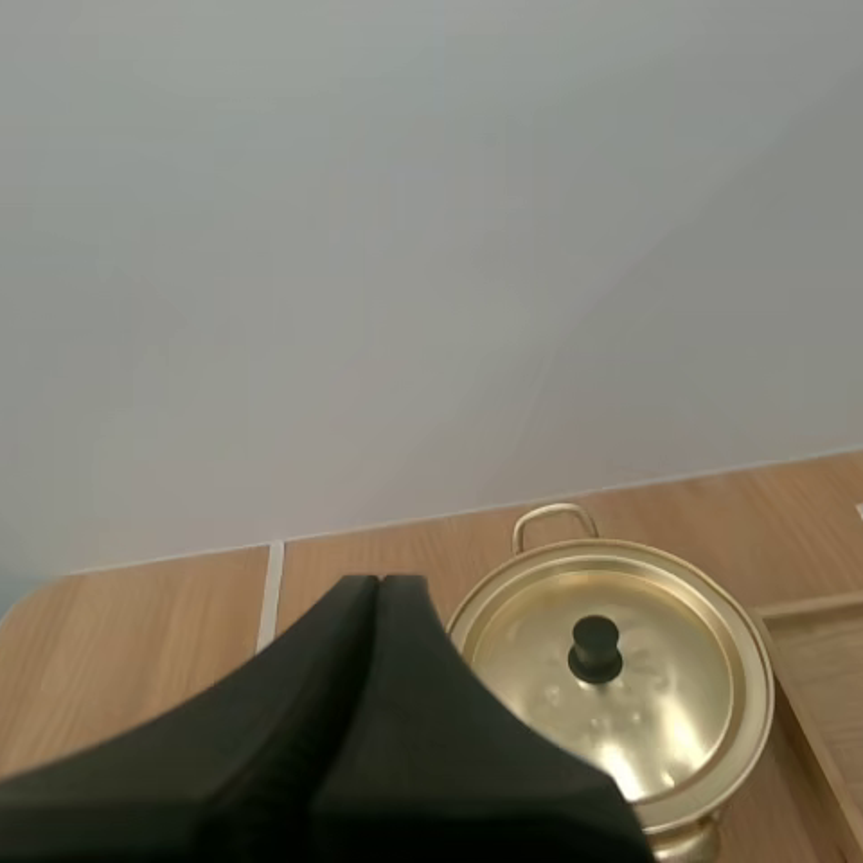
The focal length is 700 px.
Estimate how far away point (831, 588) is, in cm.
46.6
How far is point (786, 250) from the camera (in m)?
0.452
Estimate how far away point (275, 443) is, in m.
0.511
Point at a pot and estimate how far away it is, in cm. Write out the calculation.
Position in the image: (615, 673)
Endpoints: (512, 546), (744, 777)
Span in the image = √((744 - 512)² + (777 - 546)²) = 327 px
True span ≈ 17.5 cm
Distance = focal length · true span / span in the image = 700 · 17.5 / 327 = 37.5 cm
